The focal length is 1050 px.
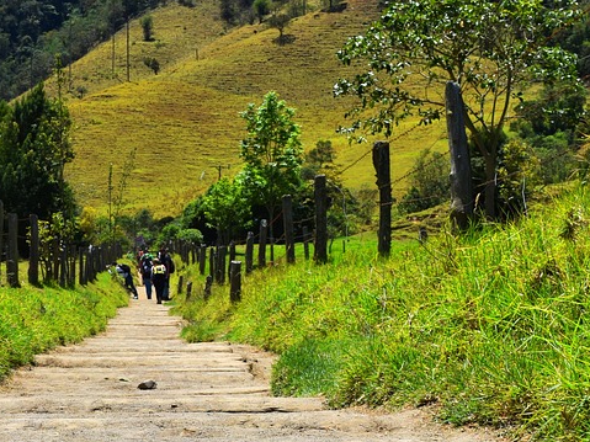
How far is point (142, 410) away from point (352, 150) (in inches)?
2876

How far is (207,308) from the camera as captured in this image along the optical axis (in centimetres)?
2111

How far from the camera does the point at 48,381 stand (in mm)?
8171

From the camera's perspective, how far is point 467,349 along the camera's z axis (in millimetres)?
5645

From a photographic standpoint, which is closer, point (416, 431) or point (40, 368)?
point (416, 431)

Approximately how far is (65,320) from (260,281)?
3.87 meters

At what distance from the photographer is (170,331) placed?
1982 cm

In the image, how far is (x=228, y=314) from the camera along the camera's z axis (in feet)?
55.0

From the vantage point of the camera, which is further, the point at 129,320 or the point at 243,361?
the point at 129,320

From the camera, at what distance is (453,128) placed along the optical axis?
933 centimetres

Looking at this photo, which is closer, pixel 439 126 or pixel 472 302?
pixel 472 302

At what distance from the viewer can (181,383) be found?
25.9ft

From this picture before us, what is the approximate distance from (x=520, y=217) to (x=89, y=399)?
11.4 feet

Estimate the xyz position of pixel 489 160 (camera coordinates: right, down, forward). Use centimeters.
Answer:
(243, -73, 1424)

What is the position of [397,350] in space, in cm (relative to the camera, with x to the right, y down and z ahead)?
(58, 75, 619)

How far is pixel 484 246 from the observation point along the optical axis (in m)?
7.03

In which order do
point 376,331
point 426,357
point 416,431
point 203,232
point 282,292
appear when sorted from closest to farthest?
point 416,431 < point 426,357 < point 376,331 < point 282,292 < point 203,232

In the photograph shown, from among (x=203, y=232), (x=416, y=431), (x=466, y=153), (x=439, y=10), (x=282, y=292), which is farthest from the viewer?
(x=203, y=232)

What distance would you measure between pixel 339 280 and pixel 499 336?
550 centimetres

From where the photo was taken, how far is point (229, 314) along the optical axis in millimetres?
16649

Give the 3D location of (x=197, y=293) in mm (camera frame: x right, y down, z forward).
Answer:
(-2870, 2141, 31154)

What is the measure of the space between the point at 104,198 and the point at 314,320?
7079 cm

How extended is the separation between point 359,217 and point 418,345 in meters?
34.8
